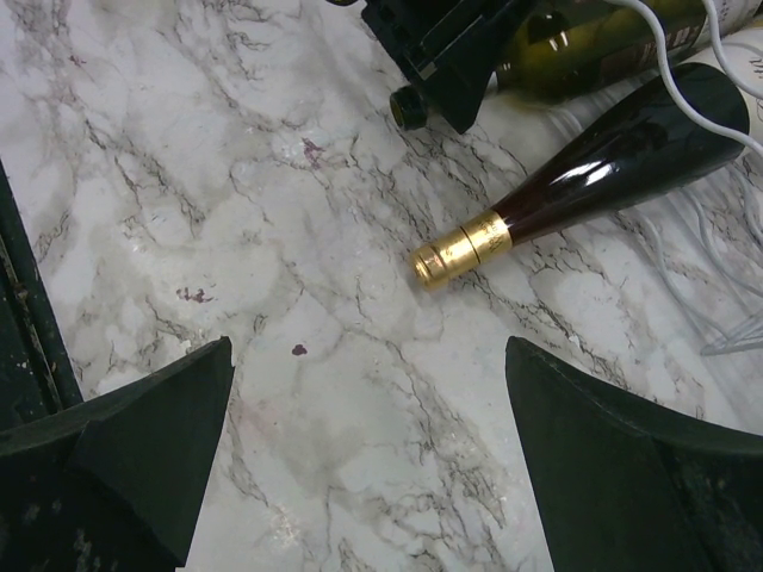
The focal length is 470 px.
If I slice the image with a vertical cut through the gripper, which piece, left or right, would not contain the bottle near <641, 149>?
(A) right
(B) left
B
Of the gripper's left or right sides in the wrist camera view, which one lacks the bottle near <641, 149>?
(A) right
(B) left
B
